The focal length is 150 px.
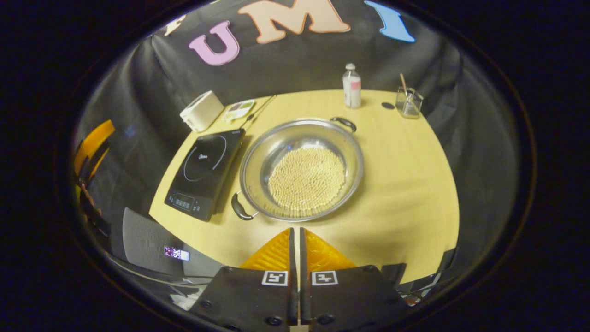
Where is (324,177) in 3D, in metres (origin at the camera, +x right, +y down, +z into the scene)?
(0.069, 0.021, 0.344)

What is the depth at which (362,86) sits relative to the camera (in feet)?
1.732

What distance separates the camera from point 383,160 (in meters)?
0.333

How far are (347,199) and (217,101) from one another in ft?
2.802

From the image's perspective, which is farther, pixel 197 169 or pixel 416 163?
pixel 197 169

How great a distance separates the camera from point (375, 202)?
282 mm

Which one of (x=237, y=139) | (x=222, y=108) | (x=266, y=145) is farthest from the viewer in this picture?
(x=222, y=108)

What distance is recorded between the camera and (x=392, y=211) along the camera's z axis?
0.258 m

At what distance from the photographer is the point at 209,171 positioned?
0.393 m

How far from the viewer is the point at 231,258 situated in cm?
27.3

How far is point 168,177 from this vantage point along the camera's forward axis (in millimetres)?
512

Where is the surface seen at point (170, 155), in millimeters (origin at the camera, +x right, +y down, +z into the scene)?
(-828, -107, 712)

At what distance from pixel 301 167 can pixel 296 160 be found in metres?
0.030

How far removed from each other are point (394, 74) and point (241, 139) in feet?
2.345

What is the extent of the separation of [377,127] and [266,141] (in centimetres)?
34.5

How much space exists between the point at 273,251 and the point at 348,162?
271 mm

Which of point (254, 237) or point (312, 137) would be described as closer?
point (254, 237)

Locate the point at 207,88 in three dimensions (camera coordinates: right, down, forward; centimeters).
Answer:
(-50.1, -52.5, 60.3)

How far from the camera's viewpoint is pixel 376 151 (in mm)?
353

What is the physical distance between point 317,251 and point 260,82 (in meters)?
0.770

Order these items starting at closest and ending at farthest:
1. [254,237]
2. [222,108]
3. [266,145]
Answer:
1. [254,237]
2. [266,145]
3. [222,108]

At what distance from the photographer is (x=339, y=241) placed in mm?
253
